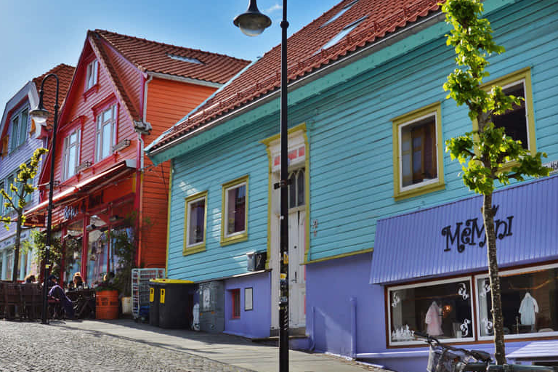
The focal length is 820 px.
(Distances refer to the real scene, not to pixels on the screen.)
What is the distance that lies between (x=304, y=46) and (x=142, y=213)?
7663 mm

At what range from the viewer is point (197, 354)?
576 inches

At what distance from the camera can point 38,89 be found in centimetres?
3686

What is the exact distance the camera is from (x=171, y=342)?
16538mm

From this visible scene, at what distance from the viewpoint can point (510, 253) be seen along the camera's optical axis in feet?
38.2

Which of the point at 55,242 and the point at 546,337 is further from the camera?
the point at 55,242

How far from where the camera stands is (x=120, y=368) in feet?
38.8

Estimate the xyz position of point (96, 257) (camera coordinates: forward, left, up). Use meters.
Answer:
(29.67, 6.46, -2.51)

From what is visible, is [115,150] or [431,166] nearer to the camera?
[431,166]

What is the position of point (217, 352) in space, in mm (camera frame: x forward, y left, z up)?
(15278, 1110, -3007)

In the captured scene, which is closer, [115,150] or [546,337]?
[546,337]

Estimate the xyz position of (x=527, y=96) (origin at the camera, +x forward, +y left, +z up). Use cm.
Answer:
(1219, -372, 134)

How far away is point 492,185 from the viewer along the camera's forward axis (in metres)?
8.85

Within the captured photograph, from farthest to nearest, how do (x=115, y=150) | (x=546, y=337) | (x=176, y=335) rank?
(x=115, y=150)
(x=176, y=335)
(x=546, y=337)

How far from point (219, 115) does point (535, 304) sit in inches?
402

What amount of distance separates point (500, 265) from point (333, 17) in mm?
12663

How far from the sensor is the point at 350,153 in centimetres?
1589

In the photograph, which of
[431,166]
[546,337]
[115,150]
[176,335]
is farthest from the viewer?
[115,150]

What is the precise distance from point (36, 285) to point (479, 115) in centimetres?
1593

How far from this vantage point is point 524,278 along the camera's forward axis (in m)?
11.8

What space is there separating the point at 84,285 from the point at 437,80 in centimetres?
1761

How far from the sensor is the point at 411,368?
1386 cm

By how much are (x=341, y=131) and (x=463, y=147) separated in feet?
23.2
